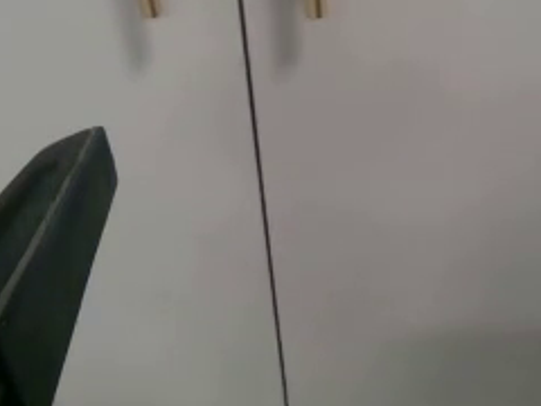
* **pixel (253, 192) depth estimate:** 477 mm
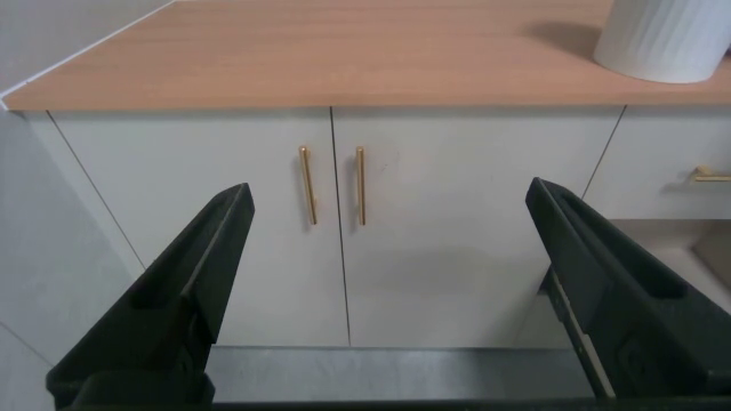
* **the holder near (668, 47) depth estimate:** 469 mm
